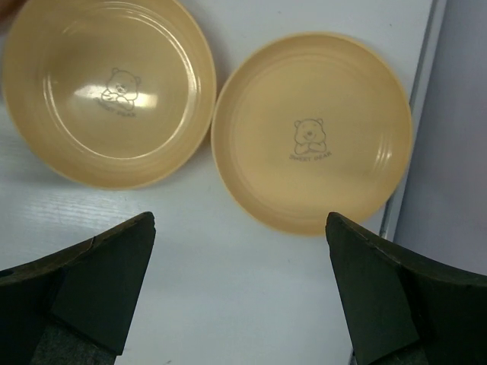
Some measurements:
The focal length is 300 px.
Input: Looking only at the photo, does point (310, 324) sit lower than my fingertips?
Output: Yes
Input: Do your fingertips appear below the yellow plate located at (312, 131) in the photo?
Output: Yes
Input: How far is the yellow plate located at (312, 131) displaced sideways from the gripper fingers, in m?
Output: Right by 0.070m
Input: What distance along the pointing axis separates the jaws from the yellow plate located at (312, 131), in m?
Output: 0.162m
